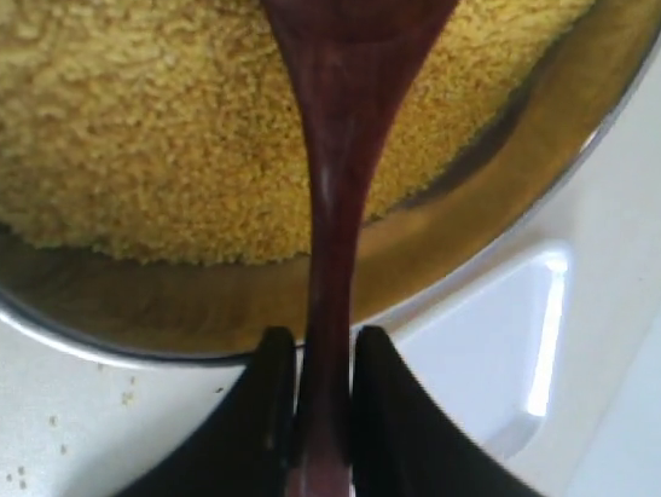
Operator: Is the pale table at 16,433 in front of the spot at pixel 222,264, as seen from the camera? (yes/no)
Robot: no
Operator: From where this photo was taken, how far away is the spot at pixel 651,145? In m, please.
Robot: The depth is 0.306 m.
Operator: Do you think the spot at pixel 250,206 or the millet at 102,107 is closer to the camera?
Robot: Looks like the millet at 102,107.
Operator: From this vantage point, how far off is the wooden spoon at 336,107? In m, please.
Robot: The depth is 0.091 m.
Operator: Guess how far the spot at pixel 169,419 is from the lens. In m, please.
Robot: Its depth is about 0.215 m.
